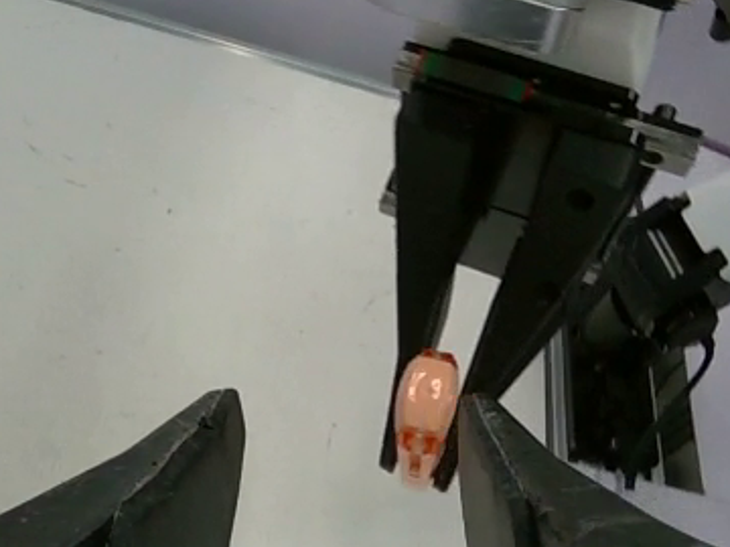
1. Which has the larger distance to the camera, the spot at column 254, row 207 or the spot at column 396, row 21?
the spot at column 396, row 21
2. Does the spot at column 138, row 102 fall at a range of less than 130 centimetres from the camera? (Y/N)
Y
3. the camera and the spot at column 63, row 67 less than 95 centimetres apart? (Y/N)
Y
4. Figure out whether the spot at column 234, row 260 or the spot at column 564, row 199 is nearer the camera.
the spot at column 564, row 199
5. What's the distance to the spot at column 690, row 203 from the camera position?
50.9 centimetres
